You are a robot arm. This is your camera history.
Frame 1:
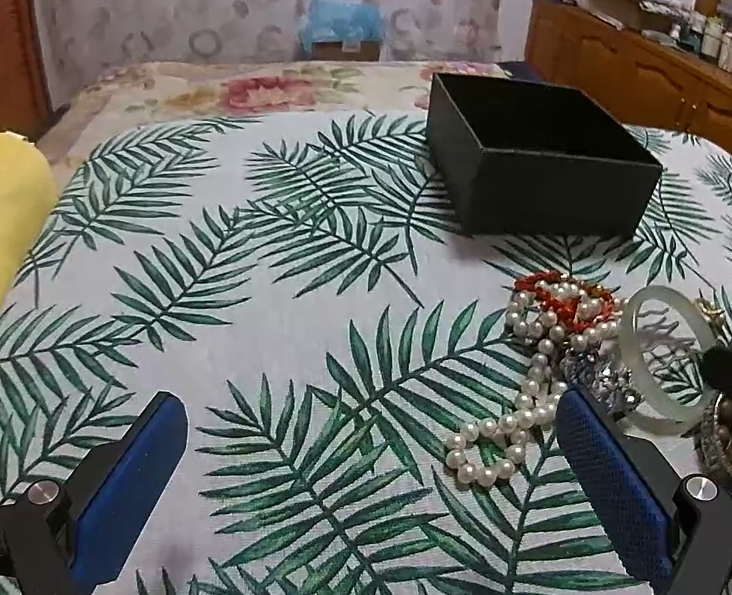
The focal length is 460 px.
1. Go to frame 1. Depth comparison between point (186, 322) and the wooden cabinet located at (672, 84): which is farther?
The wooden cabinet located at (672, 84)
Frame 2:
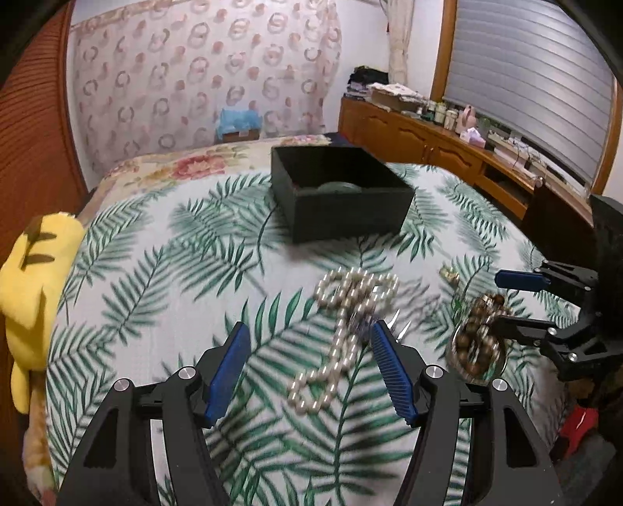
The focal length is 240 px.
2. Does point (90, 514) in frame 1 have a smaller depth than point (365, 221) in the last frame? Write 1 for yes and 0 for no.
1
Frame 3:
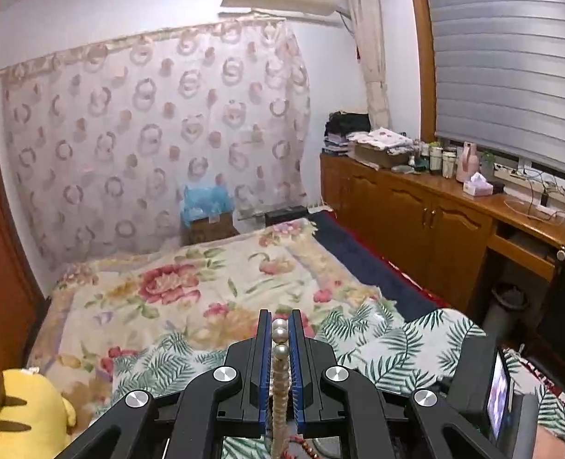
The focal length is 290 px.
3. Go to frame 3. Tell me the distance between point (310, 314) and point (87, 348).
76.1 cm
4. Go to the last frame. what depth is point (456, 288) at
132.0 cm
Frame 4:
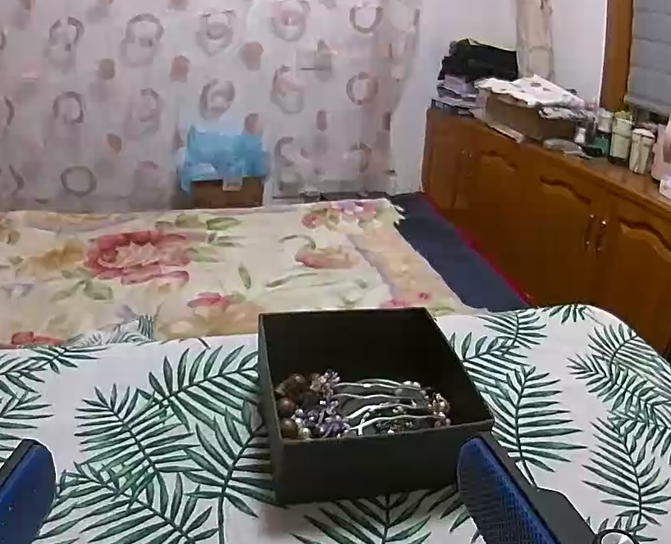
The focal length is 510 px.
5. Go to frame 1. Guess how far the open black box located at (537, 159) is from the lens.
22.5 cm
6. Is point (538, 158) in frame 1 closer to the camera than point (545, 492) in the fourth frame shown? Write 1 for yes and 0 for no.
0
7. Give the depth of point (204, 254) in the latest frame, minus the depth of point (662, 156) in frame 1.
84.2 cm
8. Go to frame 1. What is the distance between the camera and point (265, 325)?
20.8 cm
